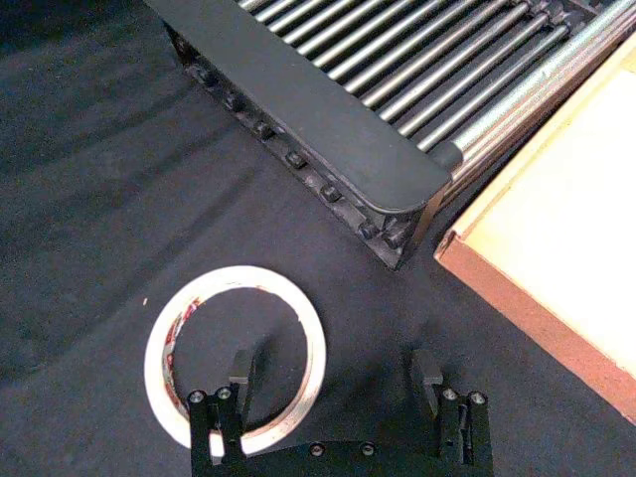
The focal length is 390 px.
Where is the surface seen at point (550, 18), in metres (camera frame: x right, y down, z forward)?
(0.161, -0.159, 0.272)

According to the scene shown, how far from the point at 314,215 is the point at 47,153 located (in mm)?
195

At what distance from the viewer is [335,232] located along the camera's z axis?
232mm

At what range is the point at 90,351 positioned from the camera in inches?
8.36

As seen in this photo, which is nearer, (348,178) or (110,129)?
(348,178)

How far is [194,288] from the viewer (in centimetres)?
21.4

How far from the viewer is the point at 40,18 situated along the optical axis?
328mm

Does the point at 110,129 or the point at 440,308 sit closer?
the point at 440,308

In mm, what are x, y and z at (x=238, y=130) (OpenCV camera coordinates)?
(-56, -78, 267)

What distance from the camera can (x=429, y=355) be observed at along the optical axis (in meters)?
0.17

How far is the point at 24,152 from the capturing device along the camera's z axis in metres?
0.27

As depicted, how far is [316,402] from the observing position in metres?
0.20

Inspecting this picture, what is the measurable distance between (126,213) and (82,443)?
0.13m

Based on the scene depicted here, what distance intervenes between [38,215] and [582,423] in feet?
1.09

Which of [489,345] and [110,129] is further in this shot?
[110,129]

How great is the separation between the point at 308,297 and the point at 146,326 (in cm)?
9.1

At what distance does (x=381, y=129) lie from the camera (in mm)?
151

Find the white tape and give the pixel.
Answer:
(234, 349)
